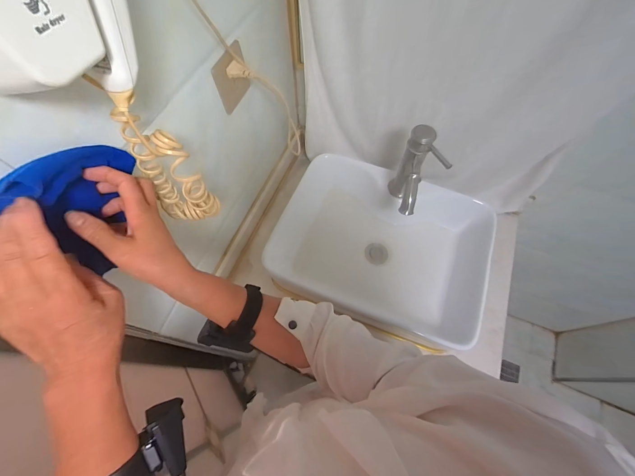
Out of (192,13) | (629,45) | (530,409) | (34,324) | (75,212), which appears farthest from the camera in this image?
(629,45)

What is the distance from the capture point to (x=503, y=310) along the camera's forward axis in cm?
68.8

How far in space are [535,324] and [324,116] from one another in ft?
4.596

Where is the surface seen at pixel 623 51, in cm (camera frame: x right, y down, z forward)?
(58.2, -35.6, 53.9)

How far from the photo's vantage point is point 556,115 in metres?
0.655

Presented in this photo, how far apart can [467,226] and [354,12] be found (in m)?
0.516

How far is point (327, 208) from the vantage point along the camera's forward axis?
75.3cm

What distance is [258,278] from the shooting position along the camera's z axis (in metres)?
0.734

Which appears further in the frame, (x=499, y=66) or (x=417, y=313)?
(x=417, y=313)

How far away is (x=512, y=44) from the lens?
1.666ft

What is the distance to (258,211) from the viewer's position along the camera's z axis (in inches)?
31.04

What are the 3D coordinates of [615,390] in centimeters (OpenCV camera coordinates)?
(110.1, 56.1, 104.3)

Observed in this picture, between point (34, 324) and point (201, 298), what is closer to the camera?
point (34, 324)

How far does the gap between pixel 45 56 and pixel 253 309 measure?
0.309 metres

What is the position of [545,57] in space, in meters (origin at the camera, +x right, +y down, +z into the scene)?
(0.385, -0.305, 0.477)

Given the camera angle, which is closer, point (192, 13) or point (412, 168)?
point (192, 13)

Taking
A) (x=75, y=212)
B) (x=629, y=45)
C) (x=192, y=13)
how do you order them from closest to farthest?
1. (x=75, y=212)
2. (x=192, y=13)
3. (x=629, y=45)

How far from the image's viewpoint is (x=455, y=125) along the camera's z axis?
0.667m

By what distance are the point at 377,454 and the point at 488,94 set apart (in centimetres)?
65.5

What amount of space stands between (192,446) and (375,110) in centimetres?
93.9

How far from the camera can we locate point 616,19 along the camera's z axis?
0.590 metres

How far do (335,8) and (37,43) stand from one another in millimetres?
523

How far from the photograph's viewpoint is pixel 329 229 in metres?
0.755
